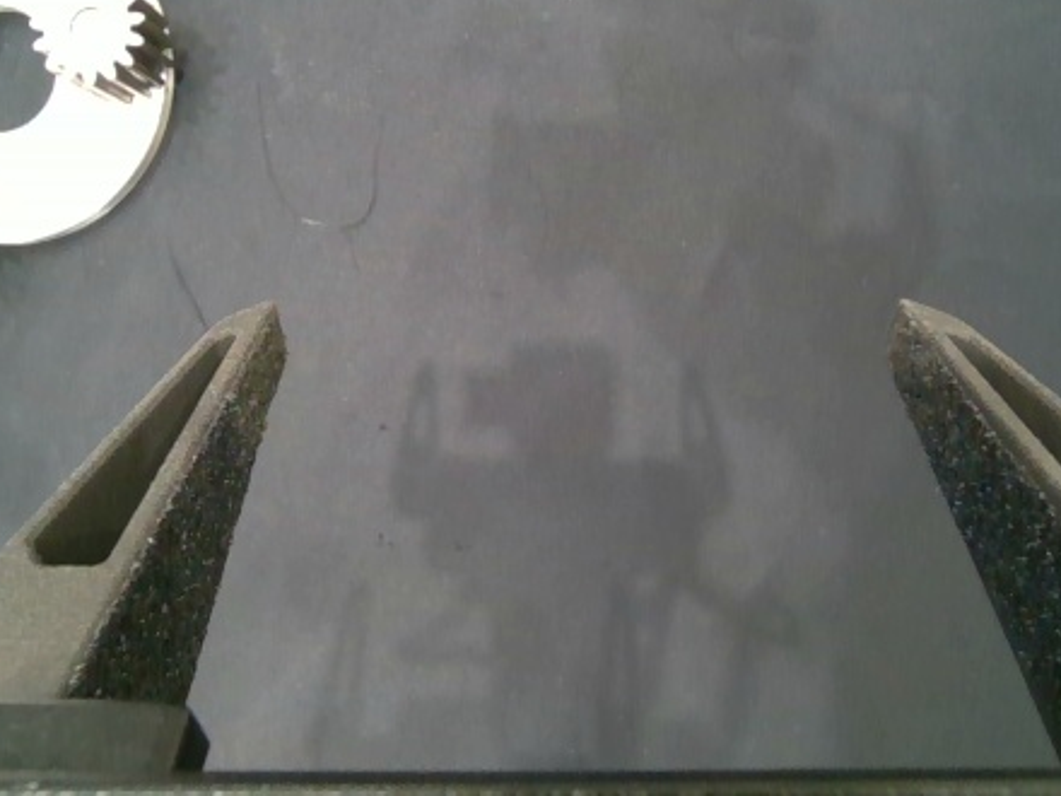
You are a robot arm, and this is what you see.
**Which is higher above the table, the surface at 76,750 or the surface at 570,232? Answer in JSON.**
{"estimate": "surface at 76,750"}

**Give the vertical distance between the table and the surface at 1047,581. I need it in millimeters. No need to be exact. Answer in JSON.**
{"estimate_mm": 229}

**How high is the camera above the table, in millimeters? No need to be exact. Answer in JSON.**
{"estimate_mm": 315}

